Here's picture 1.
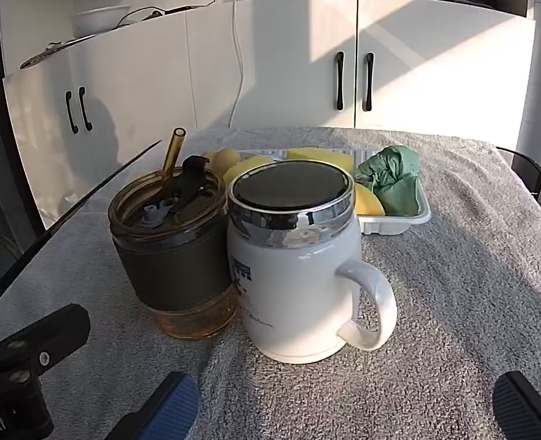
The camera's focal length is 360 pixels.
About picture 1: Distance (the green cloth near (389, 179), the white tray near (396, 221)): 3.0 in
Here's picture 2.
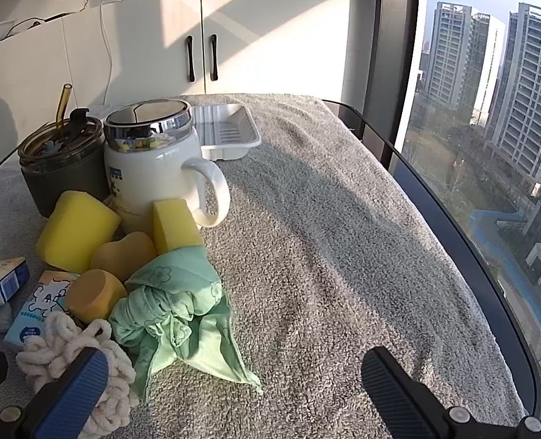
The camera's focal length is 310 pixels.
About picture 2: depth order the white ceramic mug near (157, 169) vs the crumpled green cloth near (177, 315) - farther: the white ceramic mug
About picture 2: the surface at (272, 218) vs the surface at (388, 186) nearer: the surface at (272, 218)
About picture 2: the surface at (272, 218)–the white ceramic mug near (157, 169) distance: 5.2 in
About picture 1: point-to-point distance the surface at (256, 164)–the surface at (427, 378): 10.7 in
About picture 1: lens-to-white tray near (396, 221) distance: 12.9 in
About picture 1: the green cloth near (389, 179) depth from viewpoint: 15.2 in
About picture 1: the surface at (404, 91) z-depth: 27.6 in
